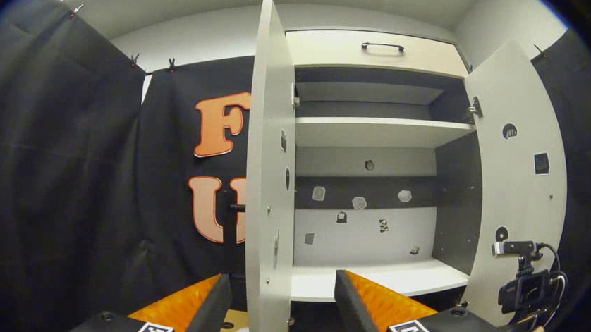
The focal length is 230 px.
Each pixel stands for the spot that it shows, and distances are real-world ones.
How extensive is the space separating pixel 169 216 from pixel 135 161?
14.54 inches

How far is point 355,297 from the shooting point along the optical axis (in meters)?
0.11

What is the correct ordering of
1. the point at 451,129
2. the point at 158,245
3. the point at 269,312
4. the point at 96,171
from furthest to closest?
1. the point at 158,245
2. the point at 96,171
3. the point at 451,129
4. the point at 269,312

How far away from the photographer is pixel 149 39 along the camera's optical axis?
1898mm

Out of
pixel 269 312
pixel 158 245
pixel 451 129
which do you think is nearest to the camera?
pixel 269 312

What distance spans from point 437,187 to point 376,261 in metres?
0.38

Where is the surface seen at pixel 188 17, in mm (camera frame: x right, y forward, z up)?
(-1234, 1930, 2071)

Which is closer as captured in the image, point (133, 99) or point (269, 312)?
point (269, 312)

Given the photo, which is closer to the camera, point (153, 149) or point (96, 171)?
point (96, 171)

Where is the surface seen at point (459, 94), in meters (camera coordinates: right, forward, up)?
(0.520, 0.540, 0.257)

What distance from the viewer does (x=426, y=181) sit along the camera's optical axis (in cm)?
75.0

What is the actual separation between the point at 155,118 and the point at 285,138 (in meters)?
1.02

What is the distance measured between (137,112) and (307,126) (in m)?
1.04

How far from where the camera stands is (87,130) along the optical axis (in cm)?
61.5

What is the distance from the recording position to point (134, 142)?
94.5 centimetres

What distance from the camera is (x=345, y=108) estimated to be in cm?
81.1

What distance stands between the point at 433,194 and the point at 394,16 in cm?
244.8

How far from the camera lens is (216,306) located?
4.03 inches

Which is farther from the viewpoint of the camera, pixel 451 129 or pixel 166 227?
pixel 166 227

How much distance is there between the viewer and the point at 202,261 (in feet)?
2.97

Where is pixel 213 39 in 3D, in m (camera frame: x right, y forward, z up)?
(-0.781, 1.802, 1.432)

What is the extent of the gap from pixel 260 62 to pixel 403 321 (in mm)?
310

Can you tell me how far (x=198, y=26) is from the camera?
1.87 meters
